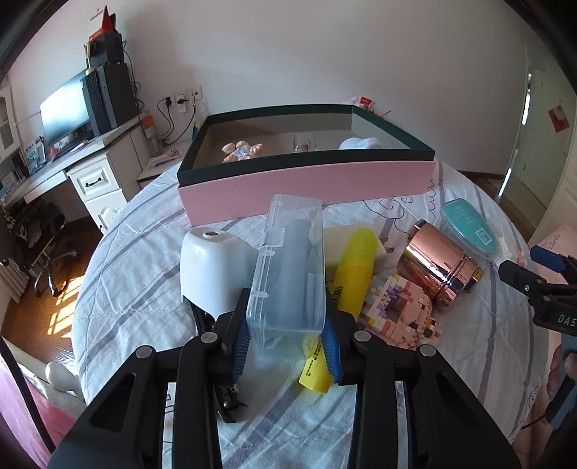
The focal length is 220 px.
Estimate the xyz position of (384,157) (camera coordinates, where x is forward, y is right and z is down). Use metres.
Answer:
(0.196, 0.100, -0.080)

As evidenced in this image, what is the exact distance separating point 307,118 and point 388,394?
417mm

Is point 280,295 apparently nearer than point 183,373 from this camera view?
No

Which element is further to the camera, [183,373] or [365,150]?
[365,150]

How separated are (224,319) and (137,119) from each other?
135.0 cm

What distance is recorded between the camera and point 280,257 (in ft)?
0.33

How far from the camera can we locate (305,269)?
0.10 metres

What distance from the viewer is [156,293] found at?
148mm

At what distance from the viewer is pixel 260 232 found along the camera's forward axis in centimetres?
19.6

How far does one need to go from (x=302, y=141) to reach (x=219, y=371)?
0.23m

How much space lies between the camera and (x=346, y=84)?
3.669ft

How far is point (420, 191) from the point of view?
0.762 ft

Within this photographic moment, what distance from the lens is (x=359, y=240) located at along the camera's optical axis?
0.439 feet

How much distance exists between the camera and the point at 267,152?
31.5 centimetres

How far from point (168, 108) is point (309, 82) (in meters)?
0.85

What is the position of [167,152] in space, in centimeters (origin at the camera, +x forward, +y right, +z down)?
(111.2, -68.5, -50.3)

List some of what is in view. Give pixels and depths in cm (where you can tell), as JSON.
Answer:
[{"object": "pink box", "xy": [307, 188], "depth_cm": 20.5}, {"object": "monitor", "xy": [65, 112]}, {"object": "teal-lidded container", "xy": [469, 226], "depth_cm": 14.4}, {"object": "rose-gold tin", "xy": [438, 267], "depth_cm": 11.9}, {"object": "clear plastic case", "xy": [292, 263]}, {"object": "yellow bottle", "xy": [353, 274], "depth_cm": 12.0}]

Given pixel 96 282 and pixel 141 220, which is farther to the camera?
pixel 141 220
